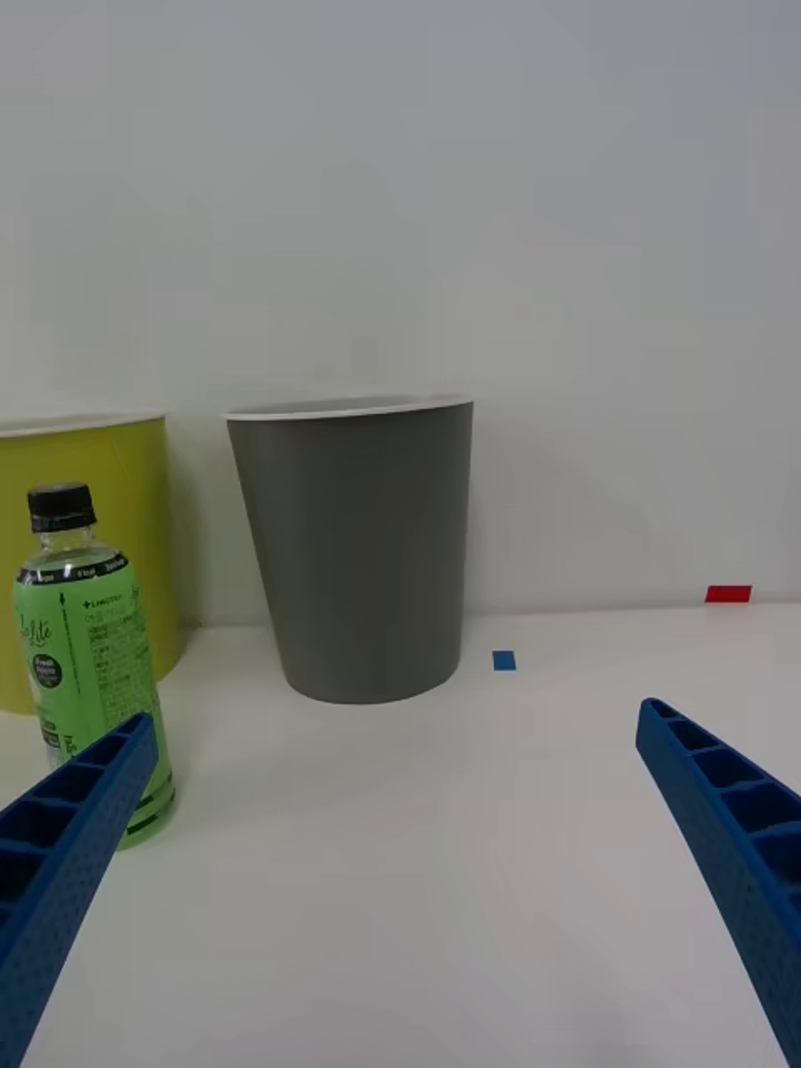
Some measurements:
<question>Trimming one side off the image so that the green bottle near <79, 618> stays in, which side goes, the right or left? Format: JSON</question>
<answer>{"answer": "right"}</answer>
<question>Suppose two grippers wait at opposite side edges of the image. Which one, right or left, has the longer reach to the green bottle near <79, 618>? Format: JSON</question>
<answer>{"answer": "right"}</answer>
